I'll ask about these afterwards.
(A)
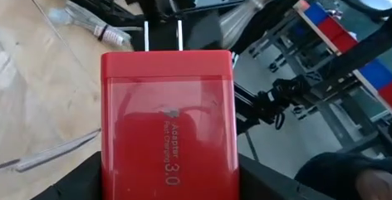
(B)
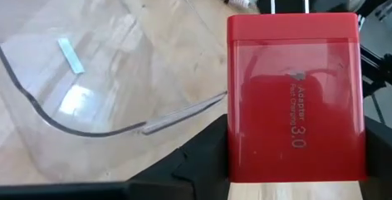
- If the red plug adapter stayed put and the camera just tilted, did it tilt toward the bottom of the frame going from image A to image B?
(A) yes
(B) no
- A
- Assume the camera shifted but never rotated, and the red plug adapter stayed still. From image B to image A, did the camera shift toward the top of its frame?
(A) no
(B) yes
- B
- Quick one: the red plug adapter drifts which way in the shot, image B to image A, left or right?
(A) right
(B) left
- B
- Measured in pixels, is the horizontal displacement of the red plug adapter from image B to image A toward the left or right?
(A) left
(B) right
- A
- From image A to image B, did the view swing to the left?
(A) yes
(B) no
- A
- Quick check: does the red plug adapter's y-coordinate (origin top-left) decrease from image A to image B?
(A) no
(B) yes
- B
